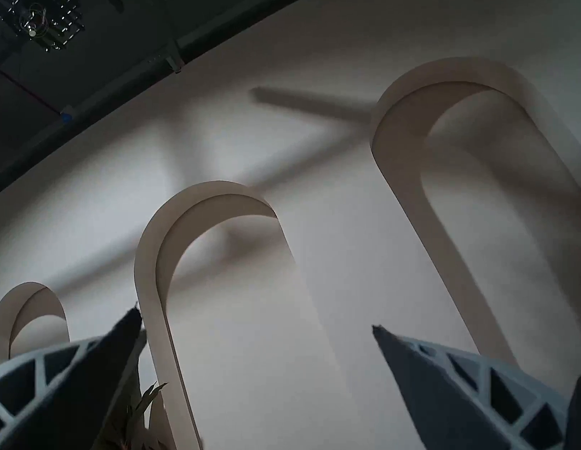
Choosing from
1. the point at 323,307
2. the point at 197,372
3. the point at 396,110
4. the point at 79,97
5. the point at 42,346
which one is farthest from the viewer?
the point at 79,97

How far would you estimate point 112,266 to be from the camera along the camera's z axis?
1.72 m

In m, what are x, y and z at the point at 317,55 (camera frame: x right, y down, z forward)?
(0.144, -0.873, 1.785)

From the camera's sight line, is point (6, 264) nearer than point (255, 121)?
No

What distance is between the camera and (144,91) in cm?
206.2

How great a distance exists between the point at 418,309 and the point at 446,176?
0.67 meters

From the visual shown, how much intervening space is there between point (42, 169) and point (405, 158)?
2.24 metres

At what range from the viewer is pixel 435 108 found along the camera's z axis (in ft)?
5.69

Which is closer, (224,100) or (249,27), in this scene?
(224,100)

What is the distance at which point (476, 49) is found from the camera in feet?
5.16

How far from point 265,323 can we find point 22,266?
1.57 m

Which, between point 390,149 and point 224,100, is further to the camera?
point 224,100

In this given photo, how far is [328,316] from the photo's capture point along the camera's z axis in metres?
1.39

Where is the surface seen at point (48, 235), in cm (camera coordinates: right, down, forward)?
(-145.2, 5.5, 191.7)

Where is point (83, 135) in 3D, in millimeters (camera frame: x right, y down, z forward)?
(-1320, -586, 2085)

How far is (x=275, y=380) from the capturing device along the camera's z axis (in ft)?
5.04

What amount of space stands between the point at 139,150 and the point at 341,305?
1400 mm

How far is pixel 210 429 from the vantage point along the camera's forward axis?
1.55 m

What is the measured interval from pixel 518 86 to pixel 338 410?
65.60 inches

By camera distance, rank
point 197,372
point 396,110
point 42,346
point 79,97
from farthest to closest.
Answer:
point 79,97 > point 42,346 > point 396,110 > point 197,372

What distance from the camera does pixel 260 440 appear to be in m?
1.47

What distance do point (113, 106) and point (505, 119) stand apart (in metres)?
2.23

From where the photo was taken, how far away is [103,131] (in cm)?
204.5
